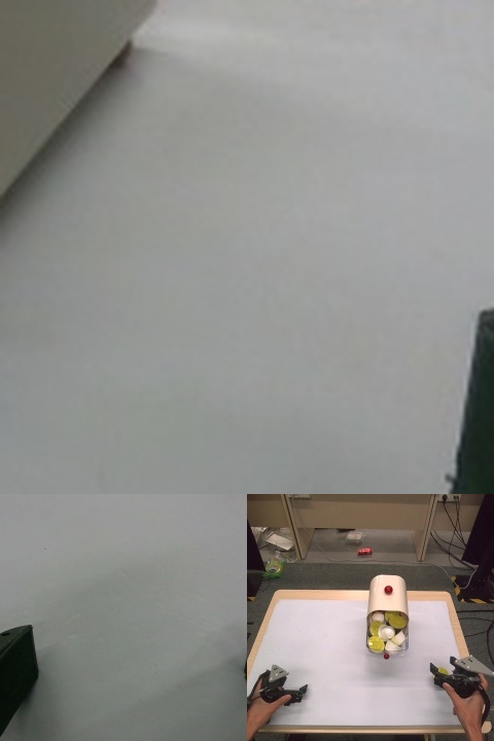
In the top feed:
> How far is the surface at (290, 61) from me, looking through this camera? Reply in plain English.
Relative to the camera, the surface at (290, 61) sits at a depth of 35.6 cm.
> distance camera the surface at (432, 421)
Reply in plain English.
The surface at (432, 421) lies at roughly 22.3 cm from the camera.
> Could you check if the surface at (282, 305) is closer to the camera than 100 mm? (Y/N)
N
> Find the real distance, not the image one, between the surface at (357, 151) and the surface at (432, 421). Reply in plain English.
The estimated distance from the surface at (432, 421) to the surface at (357, 151) is 12.0 cm.
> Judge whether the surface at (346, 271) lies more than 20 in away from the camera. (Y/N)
N
